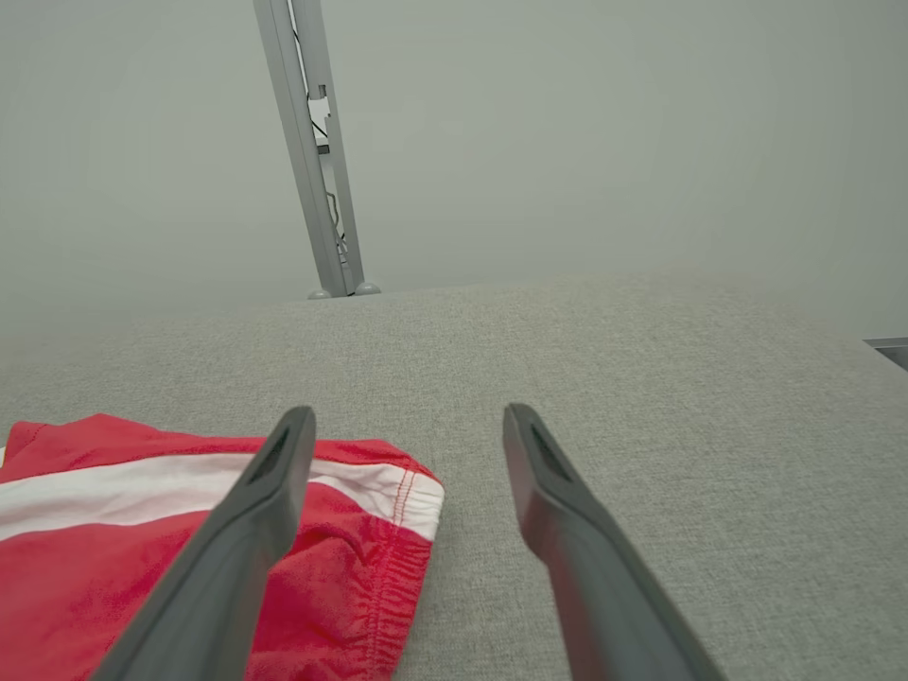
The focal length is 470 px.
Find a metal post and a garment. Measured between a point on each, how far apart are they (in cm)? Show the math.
Metal post: at (312, 152), depth ≈ 60.4 cm
Garment: at (81, 558), depth ≈ 15.1 cm
Offset in the image plane ≈ 34.8 cm
Depth offset = 60.4 - 15.1 = 45.3 cm
Straight-line distance = sqrt(offset in the image plane^2 + depth offset^2) = sqrt(34.8^2 + 45.3^2) = 57.1 cm
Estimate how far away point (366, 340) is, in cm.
33.8
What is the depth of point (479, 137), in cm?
59.5
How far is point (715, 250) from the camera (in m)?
0.677
